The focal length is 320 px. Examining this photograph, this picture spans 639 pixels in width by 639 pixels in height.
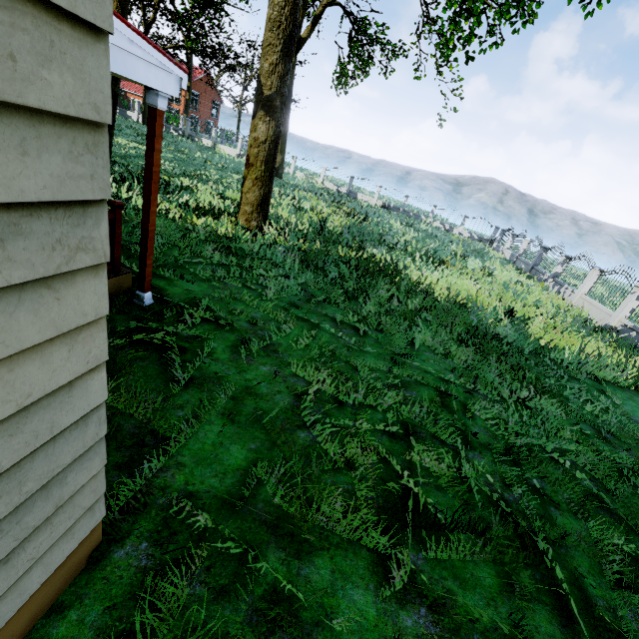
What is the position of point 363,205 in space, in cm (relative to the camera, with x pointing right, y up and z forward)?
(376, 967, 2702)

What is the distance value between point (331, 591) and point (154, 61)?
5.30m

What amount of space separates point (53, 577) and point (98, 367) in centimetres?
137

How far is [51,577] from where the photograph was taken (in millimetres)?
1802

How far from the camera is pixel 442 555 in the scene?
2877mm

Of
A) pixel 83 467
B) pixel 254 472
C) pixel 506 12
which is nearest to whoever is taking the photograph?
pixel 83 467

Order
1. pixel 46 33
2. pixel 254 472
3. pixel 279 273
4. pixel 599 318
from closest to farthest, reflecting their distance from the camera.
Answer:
pixel 46 33 < pixel 254 472 < pixel 279 273 < pixel 599 318

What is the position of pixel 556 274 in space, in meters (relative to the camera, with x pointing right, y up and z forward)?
(13.58, 2.60, 18.30)

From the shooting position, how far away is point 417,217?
33.2 metres

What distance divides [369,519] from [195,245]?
6787mm

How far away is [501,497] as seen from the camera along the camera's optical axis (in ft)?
12.3

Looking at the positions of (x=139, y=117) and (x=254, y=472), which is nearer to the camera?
(x=254, y=472)

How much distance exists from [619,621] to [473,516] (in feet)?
4.48

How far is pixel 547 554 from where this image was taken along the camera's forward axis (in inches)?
128

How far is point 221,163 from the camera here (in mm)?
25047

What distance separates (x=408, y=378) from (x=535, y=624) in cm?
320

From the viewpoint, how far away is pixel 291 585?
2.23m

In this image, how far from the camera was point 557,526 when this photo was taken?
3.61 meters

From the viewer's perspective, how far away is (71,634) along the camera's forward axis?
1833 mm

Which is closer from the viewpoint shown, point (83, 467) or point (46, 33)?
point (46, 33)

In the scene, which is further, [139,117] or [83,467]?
[139,117]

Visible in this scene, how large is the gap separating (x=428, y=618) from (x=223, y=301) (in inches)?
199

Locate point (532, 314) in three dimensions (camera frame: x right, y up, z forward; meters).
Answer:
(7.74, 0.20, 11.59)
